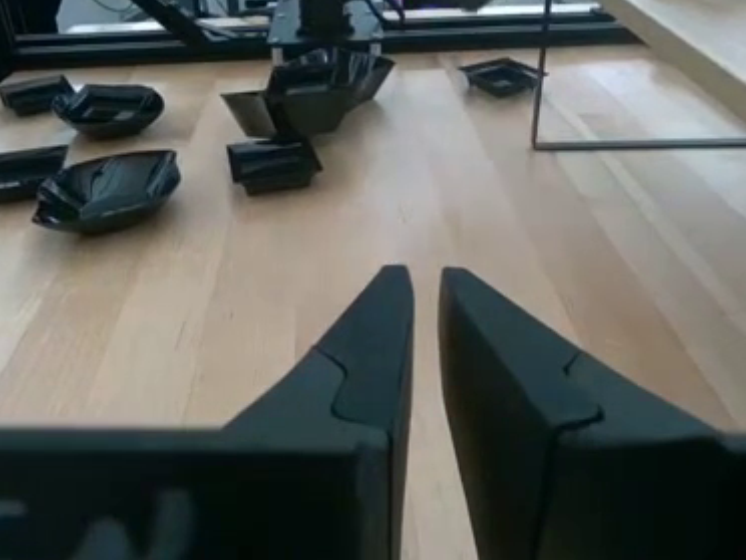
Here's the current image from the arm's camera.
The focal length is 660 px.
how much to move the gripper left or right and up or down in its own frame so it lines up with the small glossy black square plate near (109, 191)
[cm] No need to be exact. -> Left: 18 cm and down: 9 cm
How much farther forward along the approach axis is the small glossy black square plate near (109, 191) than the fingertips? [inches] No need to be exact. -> 12 in
